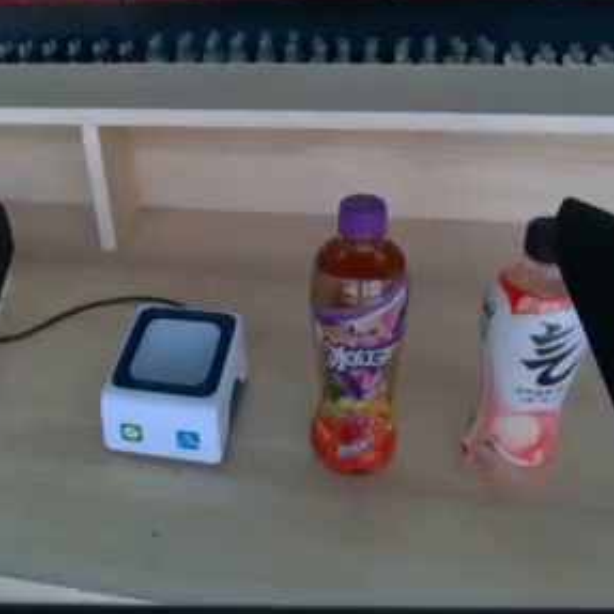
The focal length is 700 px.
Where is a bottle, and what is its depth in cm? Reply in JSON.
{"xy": [358, 289], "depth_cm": 38.6}
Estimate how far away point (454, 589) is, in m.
0.406
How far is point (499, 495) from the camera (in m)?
0.456
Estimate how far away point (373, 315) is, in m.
0.391
